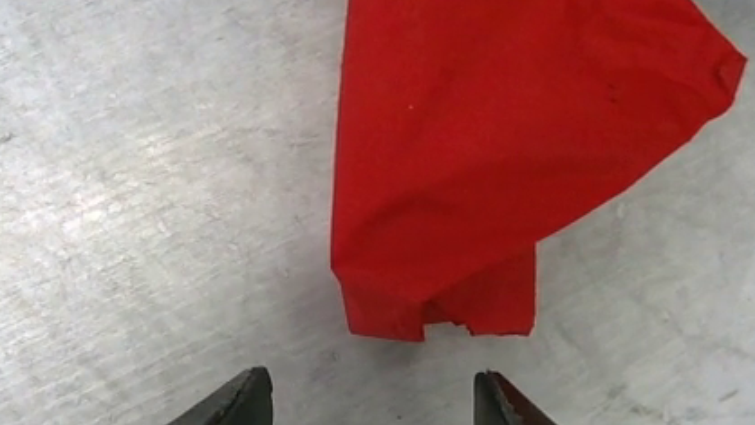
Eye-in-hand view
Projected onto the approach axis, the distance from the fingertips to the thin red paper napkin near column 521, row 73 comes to 7.5 cm.
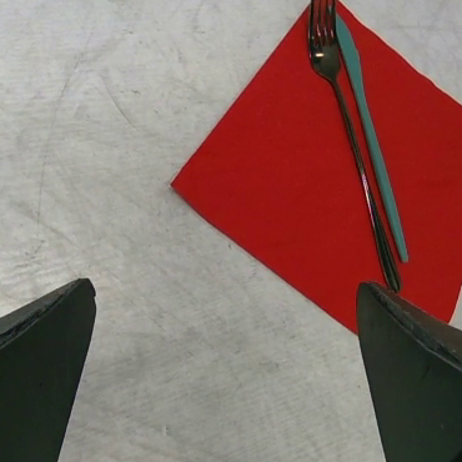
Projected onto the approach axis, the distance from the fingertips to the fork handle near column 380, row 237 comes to 12.4 cm.
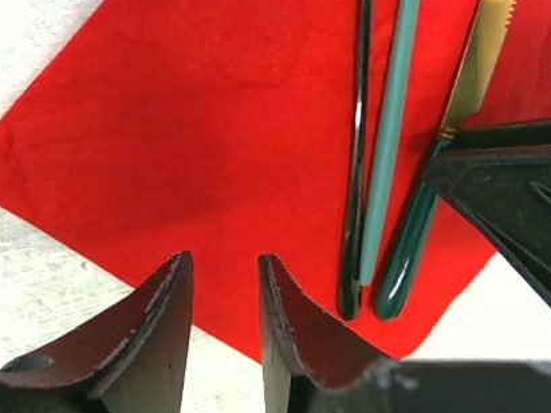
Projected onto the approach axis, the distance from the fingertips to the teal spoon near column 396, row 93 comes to 7.0 cm.
